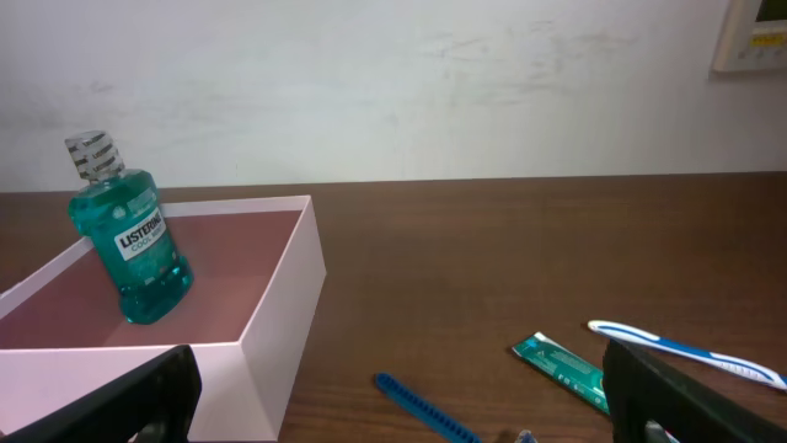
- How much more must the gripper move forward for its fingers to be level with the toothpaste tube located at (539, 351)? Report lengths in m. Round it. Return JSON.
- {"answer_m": 0.16}
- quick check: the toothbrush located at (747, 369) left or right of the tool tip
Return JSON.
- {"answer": "right"}
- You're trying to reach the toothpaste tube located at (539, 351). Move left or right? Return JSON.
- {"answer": "right"}
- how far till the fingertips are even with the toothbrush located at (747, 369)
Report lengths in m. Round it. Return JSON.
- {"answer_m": 0.14}
